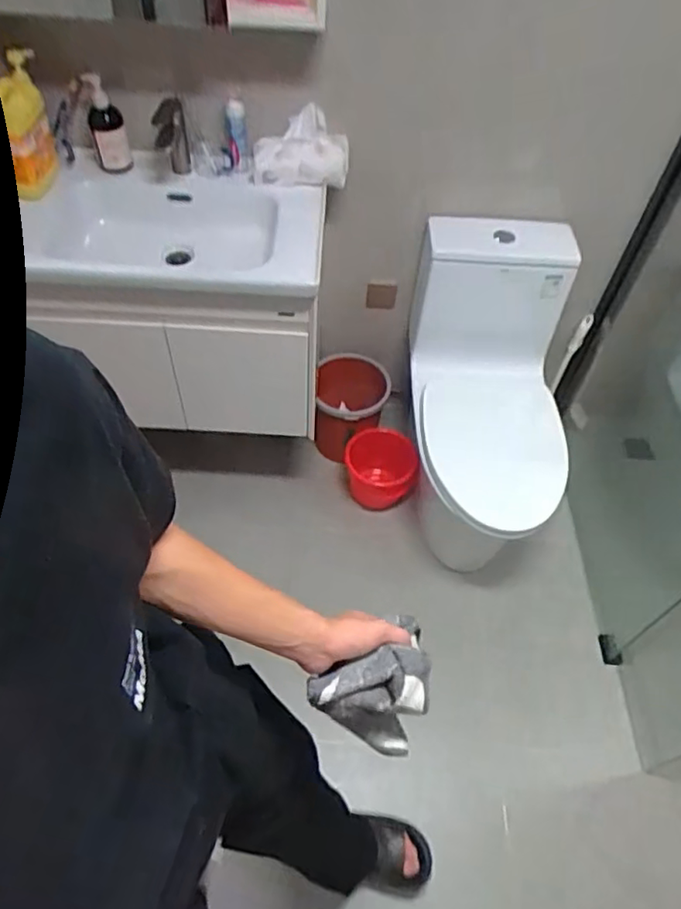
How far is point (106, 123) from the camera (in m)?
1.270
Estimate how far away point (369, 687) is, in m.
0.631
